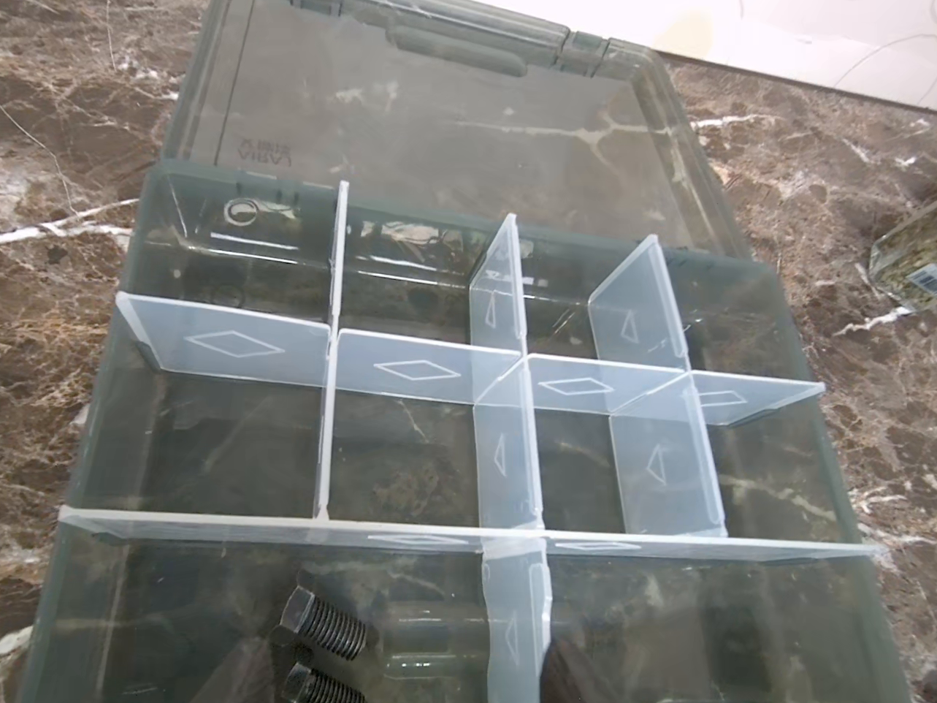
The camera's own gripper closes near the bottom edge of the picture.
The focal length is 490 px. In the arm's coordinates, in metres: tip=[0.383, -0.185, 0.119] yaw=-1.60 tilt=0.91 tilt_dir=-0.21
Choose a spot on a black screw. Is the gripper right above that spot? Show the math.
Black screw: pixel (313, 620)
Where the gripper would land: (339, 653)
Offset right in the picture ≈ -0.010 m
Offset up in the picture ≈ 0.010 m
Picture right, in the arm's axes = (cos(yaw), sin(yaw)) = (cos(-1.60), sin(-1.60)) = (-0.029, -1.000)
Picture up, in the arm's axes = (-sin(yaw), cos(yaw)) = (1.000, -0.029)
Move = offset right × picture right + offset up × picture up = -0.010 × (-0.029, -1.000) + 0.010 × (1.000, -0.029) = (0.010, 0.010) m
Goal = tip + move = (0.383, -0.185) + (0.010, 0.010) = (0.393, -0.175) m
Length of the move = √(0.010² + 0.010²) = 0.014 m
Lined up (within 0.02 m)? 0.014 < 0.02, so yes
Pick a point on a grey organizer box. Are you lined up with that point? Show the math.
Grey organizer box: pixel (498, 422)
Where the gripper would land: (339, 653)
Offset right in the picture ≈ 0.058 m
Offset up in the picture ≈ 0.078 m
Picture right, in the arm's axes = (cos(yaw), sin(yaw)) = (cos(-1.60), sin(-1.60)) = (-0.029, -1.000)
Picture up, in the arm's axes = (-sin(yaw), cos(yaw)) = (1.000, -0.029)
Move = offset right × picture right + offset up × picture up = 0.058 × (-0.029, -1.000) + 0.078 × (1.000, -0.029) = (0.076, -0.060) m
Goal = tip + move = (0.383, -0.185) + (0.076, -0.060) = (0.459, -0.245) m
Length of the move = √(0.076² + (-0.060)²) = 0.097 m
Lined up (within 0.02 m)? 0.097 ≥ 0.02, so no
